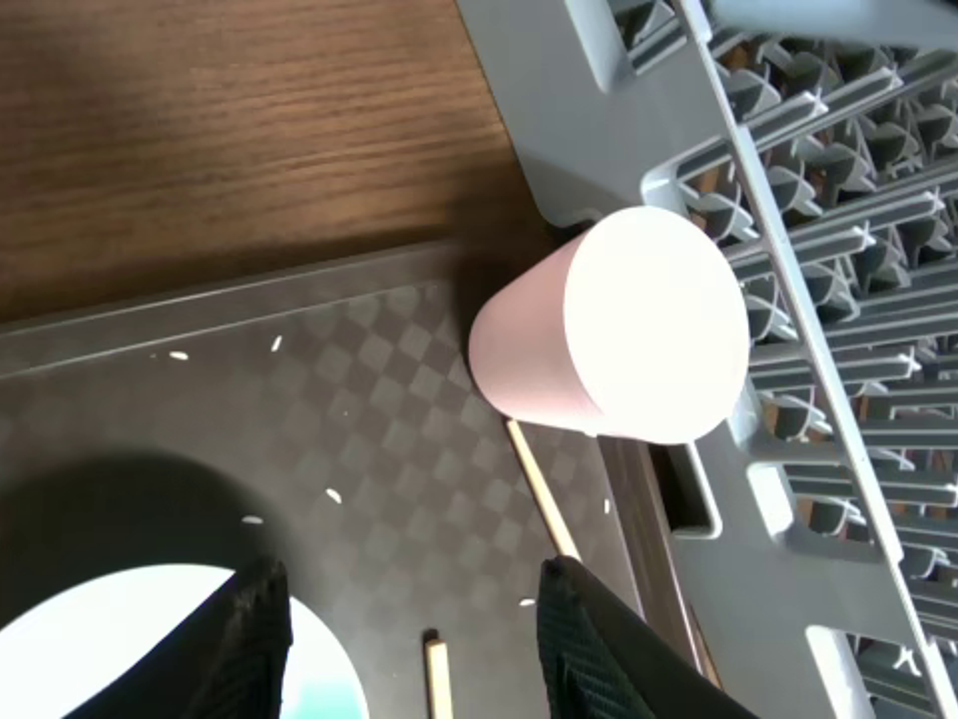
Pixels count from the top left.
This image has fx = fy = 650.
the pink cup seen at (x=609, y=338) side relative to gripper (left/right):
Right
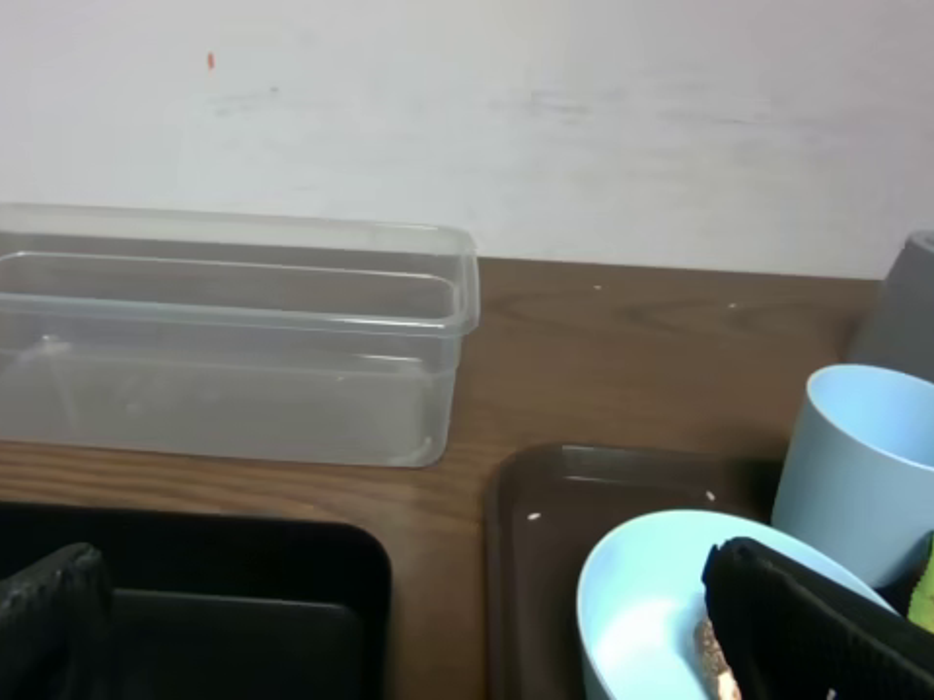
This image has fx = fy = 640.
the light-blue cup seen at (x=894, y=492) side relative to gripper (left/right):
Right
